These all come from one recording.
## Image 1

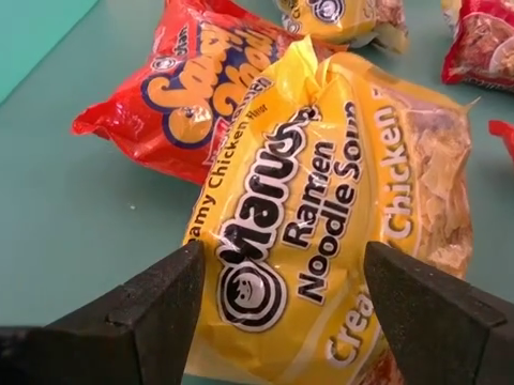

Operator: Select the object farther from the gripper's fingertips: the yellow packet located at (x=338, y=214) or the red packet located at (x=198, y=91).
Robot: red packet
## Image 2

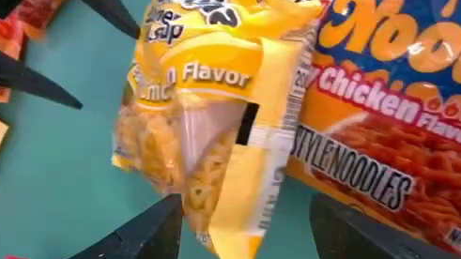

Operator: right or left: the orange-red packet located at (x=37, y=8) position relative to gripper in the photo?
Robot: left
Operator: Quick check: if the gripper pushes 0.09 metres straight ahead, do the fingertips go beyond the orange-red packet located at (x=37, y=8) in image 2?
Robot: No.
